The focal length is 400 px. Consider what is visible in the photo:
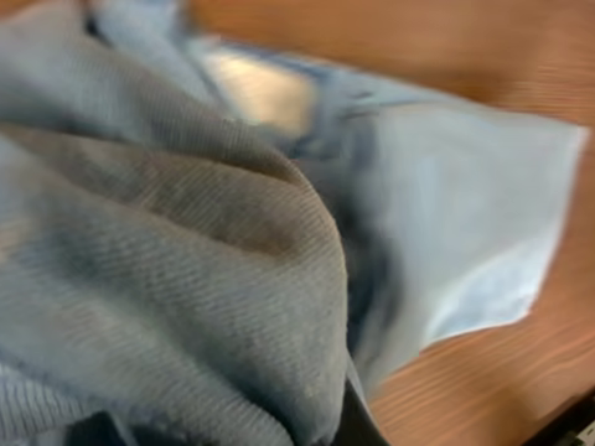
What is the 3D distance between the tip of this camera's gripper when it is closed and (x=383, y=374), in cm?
19.7

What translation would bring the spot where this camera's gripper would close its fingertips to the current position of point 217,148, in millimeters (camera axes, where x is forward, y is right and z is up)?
(30, -25, 57)

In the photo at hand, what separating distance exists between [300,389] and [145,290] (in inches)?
1.27

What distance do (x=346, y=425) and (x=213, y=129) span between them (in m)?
0.10

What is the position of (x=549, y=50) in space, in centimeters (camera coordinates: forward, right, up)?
(26.5, 16.9, 11.6)

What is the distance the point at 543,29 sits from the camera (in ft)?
0.84

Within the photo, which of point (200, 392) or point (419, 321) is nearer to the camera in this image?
point (200, 392)

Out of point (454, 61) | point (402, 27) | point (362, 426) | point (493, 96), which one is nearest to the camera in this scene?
point (362, 426)

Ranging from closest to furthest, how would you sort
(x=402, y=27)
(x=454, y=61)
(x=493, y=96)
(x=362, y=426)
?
(x=362, y=426), (x=402, y=27), (x=454, y=61), (x=493, y=96)

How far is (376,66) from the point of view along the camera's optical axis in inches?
7.79

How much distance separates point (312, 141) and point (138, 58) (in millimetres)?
76

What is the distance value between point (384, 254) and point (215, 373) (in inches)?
6.28

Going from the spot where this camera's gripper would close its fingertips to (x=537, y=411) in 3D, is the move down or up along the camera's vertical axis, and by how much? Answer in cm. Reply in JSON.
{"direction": "down", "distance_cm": 18.2}

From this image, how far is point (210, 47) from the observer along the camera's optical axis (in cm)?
15.7

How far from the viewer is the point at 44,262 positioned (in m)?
0.07

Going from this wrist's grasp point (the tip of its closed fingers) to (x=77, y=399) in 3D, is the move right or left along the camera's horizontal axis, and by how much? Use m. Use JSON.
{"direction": "left", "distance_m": 0.039}

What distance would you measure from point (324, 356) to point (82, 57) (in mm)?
108

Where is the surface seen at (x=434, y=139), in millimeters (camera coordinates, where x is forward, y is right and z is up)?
(209, 72, 44)

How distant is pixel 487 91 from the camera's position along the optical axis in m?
0.24

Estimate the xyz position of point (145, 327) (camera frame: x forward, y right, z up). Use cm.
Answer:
(7.1, -2.7, -1.9)

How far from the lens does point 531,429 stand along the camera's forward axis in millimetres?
458

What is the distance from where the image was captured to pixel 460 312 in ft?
0.94

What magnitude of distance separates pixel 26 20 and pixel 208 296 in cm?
11.0

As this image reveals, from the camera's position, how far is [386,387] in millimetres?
283

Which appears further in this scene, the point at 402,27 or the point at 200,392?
the point at 402,27

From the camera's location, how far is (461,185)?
0.753ft

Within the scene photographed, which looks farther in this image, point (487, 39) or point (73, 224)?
point (487, 39)
